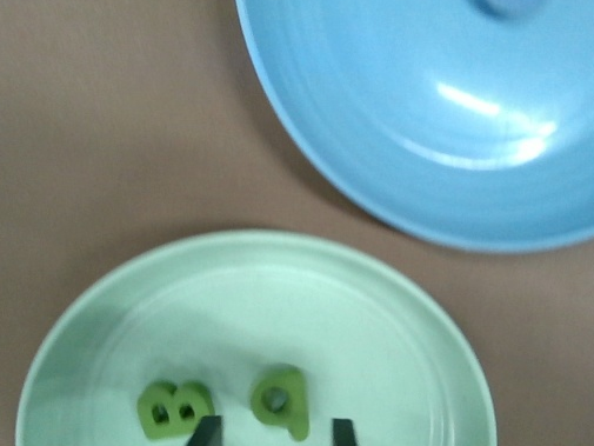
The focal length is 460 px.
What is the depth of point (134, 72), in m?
0.172
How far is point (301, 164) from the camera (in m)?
0.182
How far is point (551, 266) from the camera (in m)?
0.195
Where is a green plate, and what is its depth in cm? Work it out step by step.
Position in the image: (211, 308)
Edge pixels: (21, 395), (489, 395)
Apparent size = 489 - 21 = 468 px
True size ~ 18.3 cm
Depth = focal length * true size / apparent size = 460 * 18.3 / 468 = 18.0 cm
